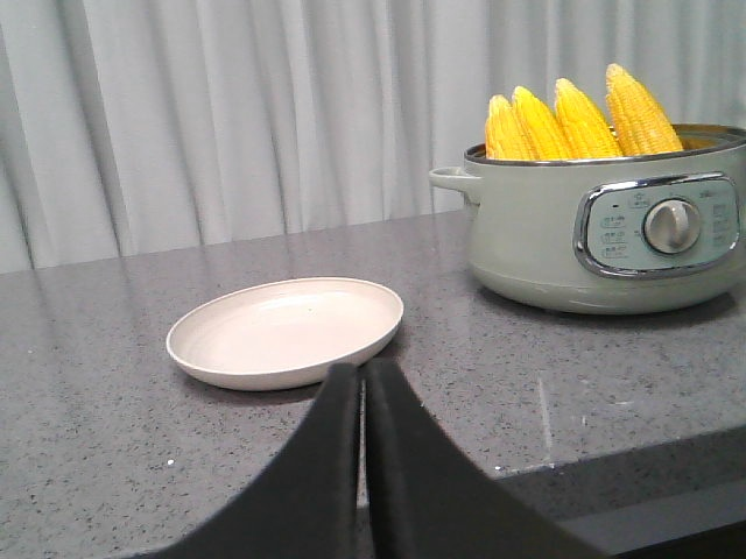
Input: In the approach direction, what's the distance between the fingertips and the beige plate at (287, 328)?
Output: 0.360 m
Input: If I wanted my jaws lined up with the beige plate at (287, 328), how far would I slide sideways?
Output: Left by 0.060 m
